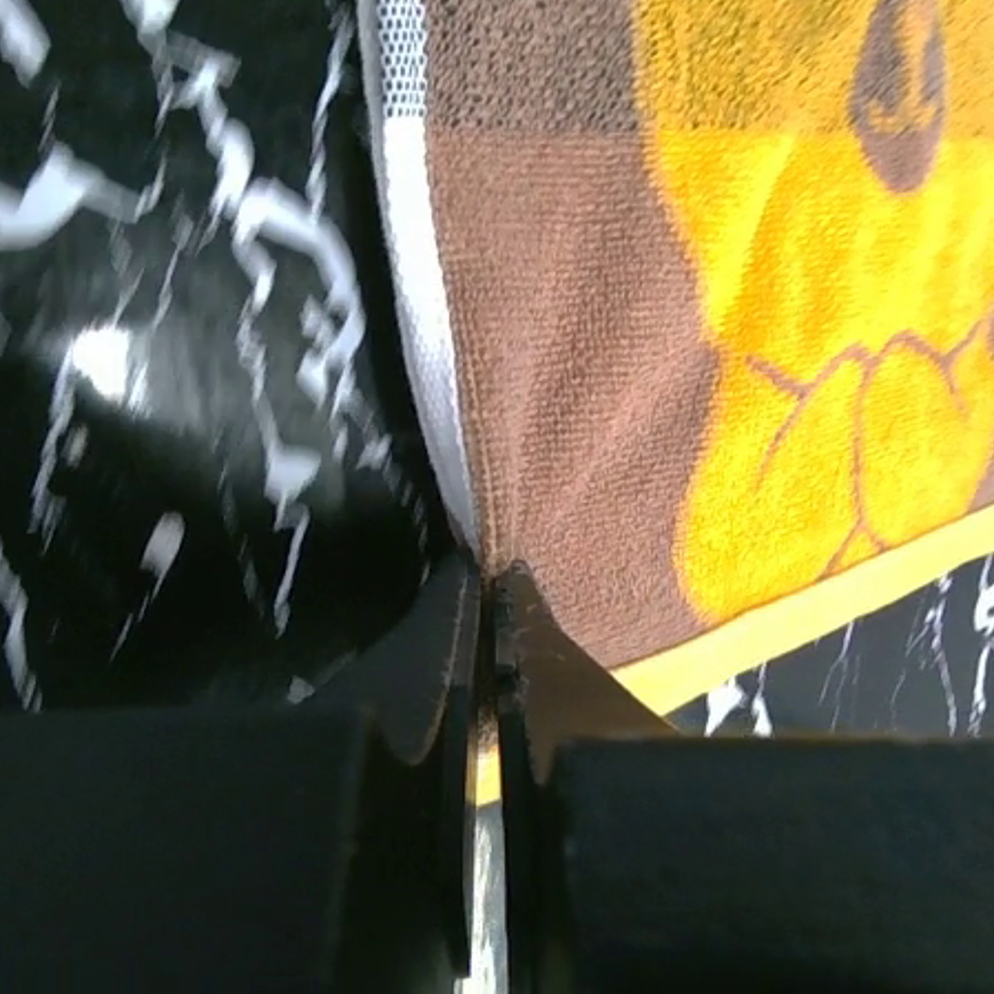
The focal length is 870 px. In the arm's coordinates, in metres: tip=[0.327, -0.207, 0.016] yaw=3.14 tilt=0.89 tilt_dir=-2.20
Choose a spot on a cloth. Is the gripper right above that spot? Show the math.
Cloth: at (756, 213)
Going straight down, the gripper lands at: (477, 577)
Offset right in the image ≈ 0.061 m
Offset up in the image ≈ 0.066 m
Image right, in the arm's axes = (cos(yaw), sin(yaw)) = (cos(3.14), sin(3.14)) = (-1.000, 0.002)
Image up, in the arm's axes = (-sin(yaw), cos(yaw)) = (-0.002, -1.000)
Move = offset right · image right + offset up · image up = 0.061 · (-1.000, 0.002) + 0.066 · (-0.002, -1.000) = (-0.061, -0.066) m
Goal = tip + move = (0.327, -0.207) + (-0.061, -0.066) = (0.266, -0.273) m
Length of the move = √((-0.061)² + (-0.066)²) = 0.090 m
Lined up (within 0.02 m)? 0.090 ≥ 0.02, so no
